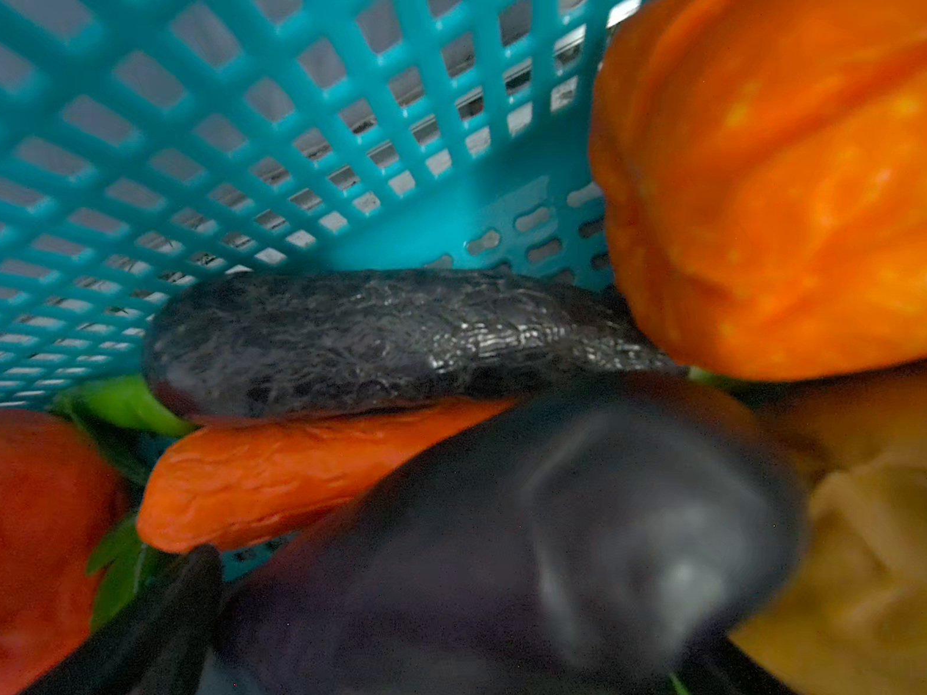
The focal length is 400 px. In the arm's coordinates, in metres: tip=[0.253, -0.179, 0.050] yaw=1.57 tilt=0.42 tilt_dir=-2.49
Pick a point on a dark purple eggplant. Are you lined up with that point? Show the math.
Dark purple eggplant: pixel (262, 346)
Going straight down, the gripper lands at: (402, 566)
Offset right in the image ~ -0.034 m
Offset up in the image ~ 0.049 m
Image right, in the arm's axes = (cos(yaw), sin(yaw)) = (cos(1.57), sin(1.57)) = (0.001, 1.000)
Image up, in the arm's axes = (-sin(yaw), cos(yaw)) = (-1.000, 0.001)
Move = offset right * image right + offset up * image up = -0.034 * (0.001, 1.000) + 0.049 * (-1.000, 0.001) = (-0.049, -0.034) m
New position = tip + move = (0.253, -0.179) + (-0.049, -0.034) = (0.204, -0.213) m
Distance to move = sqrt((-0.049)**2 + (-0.034)**2) = 0.060 m
Lined up (within 0.02 m)? 0.060 >= 0.02, so no
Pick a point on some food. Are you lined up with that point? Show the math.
Food: pixel (779, 133)
Going straight down, the gripper lands at: (402, 566)
Offset right in the image ~ 0.053 m
Offset up in the image ~ 0.080 m
Image right, in the arm's axes = (cos(yaw), sin(yaw)) = (cos(1.57), sin(1.57)) = (0.001, 1.000)
Image up, in the arm's axes = (-sin(yaw), cos(yaw)) = (-1.000, 0.001)
Move = offset right * image right + offset up * image up = 0.053 * (0.001, 1.000) + 0.080 * (-1.000, 0.001) = (-0.080, 0.053) m
New position = tip + move = (0.253, -0.179) + (-0.080, 0.053) = (0.173, -0.126) m
Distance to move = sqrt((-0.080)**2 + 0.053**2) = 0.096 m
Lined up (within 0.02 m)? 0.096 >= 0.02, so no
